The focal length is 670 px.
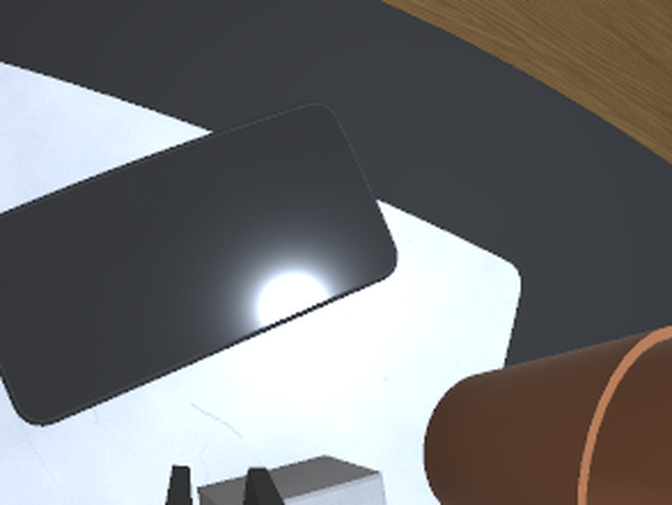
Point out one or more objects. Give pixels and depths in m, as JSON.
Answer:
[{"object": "cup", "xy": [641, 467], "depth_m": 0.216}, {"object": "phone", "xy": [173, 260], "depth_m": 0.211}]

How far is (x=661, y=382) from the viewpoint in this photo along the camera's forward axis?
0.667ft

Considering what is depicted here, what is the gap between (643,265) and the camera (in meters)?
0.310

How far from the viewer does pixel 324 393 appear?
232 mm

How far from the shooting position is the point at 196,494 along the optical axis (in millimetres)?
208

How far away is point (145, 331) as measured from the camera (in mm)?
203

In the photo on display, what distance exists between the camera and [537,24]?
1.620 metres
